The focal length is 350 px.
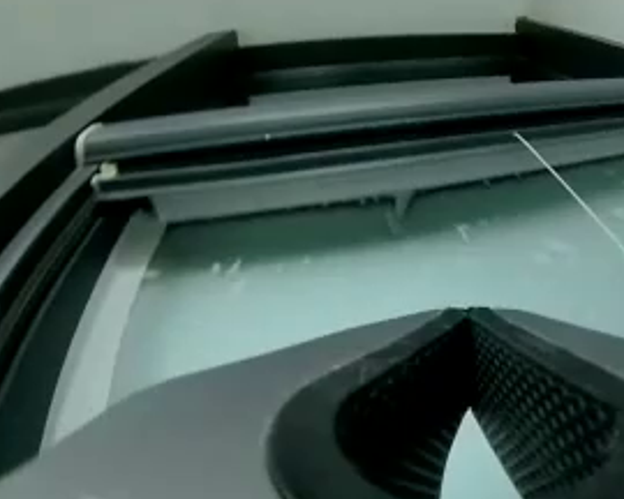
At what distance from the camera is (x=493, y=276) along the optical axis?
26.7cm

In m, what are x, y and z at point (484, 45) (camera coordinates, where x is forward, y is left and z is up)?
(0.830, -0.480, 0.607)

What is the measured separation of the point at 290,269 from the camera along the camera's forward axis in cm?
32.8

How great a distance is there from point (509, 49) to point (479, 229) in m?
0.89

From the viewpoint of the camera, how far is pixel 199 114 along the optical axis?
1.133ft

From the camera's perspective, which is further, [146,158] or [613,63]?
[613,63]

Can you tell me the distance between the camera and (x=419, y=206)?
35.6 centimetres

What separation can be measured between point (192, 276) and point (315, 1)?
2.774ft

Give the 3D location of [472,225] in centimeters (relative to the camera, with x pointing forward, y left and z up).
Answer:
(31.7, -15.2, 1.9)

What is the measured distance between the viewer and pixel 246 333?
28.7 cm

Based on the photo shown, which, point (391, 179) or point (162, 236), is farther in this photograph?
point (162, 236)

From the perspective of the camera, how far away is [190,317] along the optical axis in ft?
1.01

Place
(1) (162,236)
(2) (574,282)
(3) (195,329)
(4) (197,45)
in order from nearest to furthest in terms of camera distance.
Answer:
(2) (574,282)
(3) (195,329)
(1) (162,236)
(4) (197,45)

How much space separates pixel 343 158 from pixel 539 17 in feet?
3.11

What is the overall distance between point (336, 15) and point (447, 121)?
2.499ft

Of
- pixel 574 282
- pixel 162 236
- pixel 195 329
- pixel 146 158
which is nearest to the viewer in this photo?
pixel 574 282

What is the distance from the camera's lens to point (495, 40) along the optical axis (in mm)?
819

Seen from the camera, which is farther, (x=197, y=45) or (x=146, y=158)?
(x=197, y=45)

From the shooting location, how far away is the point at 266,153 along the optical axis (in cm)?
32.6

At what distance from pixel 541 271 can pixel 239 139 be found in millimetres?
293

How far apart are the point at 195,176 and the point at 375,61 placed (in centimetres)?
76.5

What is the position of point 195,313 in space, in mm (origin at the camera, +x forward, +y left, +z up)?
(312, 95, -53)

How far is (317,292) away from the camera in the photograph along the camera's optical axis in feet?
0.99
